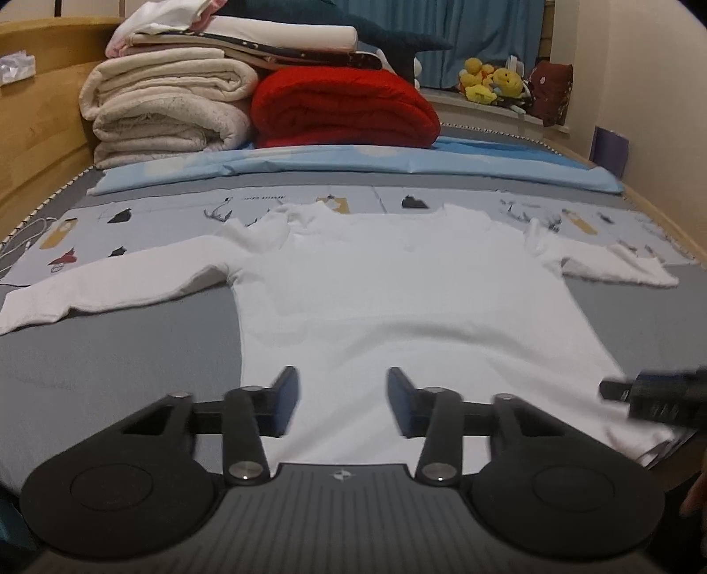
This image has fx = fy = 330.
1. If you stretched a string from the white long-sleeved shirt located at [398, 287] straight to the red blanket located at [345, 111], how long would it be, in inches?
26.2 inches
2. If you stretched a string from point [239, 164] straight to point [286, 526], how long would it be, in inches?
32.3 inches
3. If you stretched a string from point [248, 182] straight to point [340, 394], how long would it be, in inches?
22.8 inches
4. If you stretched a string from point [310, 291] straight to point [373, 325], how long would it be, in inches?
3.8 inches
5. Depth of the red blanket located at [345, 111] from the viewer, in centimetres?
83.1 centimetres
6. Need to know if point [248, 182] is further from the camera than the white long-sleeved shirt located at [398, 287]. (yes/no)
yes
